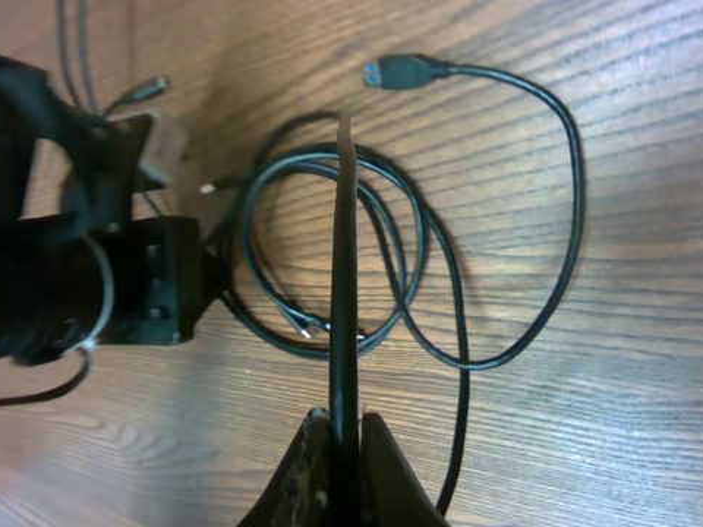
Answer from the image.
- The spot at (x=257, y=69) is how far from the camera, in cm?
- It's 29.3 cm away.
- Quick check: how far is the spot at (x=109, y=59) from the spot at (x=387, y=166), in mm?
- 254 mm or so.
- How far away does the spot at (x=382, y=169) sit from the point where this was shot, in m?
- Approximately 0.258 m.
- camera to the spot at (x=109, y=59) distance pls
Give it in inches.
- Depth: 14.3 in.
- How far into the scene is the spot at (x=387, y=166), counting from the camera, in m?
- Maybe 0.257 m.
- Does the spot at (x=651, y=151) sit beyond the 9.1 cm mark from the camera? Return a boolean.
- true
